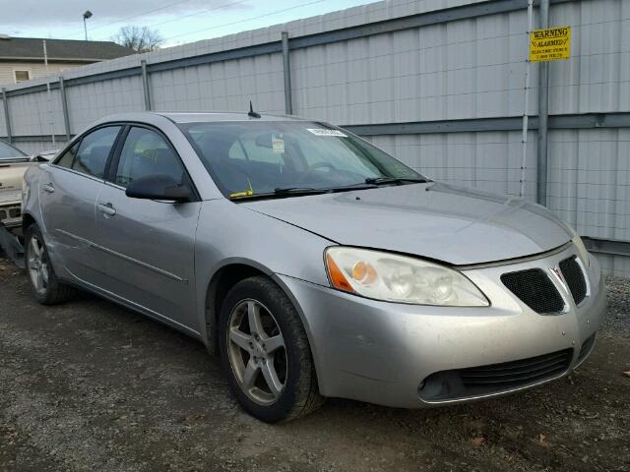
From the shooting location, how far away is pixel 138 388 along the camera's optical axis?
11.9 feet

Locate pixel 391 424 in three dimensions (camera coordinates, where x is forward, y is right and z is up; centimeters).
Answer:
(312, 38, -93)

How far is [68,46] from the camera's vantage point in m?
40.2

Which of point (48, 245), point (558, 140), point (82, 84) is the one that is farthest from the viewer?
point (82, 84)

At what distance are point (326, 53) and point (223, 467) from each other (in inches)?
239

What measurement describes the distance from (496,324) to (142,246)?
2.14 meters

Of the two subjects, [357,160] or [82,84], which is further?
[82,84]

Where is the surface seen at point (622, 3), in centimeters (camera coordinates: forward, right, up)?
(536, 262, 198)

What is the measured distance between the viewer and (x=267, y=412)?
308 cm

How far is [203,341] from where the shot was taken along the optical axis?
3.48 m

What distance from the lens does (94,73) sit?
12.5 m

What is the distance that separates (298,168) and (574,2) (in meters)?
3.44

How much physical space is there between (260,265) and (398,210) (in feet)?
2.44

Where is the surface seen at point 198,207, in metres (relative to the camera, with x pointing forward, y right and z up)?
(3.41, -0.63, 0.15)

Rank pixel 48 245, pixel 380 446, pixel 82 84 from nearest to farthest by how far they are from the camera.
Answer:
pixel 380 446 < pixel 48 245 < pixel 82 84

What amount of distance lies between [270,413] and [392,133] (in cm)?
480

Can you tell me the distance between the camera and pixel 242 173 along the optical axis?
11.8ft

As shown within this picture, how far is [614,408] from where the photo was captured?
3.28 metres

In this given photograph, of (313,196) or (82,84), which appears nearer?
(313,196)

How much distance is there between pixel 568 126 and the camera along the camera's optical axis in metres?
5.84

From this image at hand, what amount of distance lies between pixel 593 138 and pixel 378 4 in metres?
2.82

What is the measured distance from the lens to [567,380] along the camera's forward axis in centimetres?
363

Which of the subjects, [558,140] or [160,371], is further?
[558,140]
